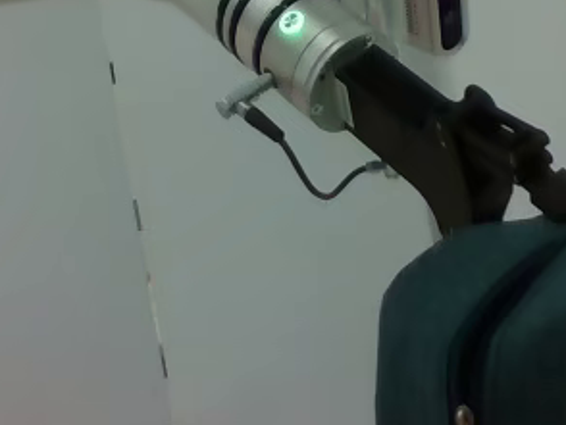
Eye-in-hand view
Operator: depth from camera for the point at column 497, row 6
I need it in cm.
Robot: approx. 110.4 cm
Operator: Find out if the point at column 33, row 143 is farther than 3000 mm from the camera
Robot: no
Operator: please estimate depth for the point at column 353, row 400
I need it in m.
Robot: approx. 1.372 m
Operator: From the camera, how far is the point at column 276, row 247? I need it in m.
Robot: approx. 1.352 m
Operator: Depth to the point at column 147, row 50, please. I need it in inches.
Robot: approx. 52.3 in
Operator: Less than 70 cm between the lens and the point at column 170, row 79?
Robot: no
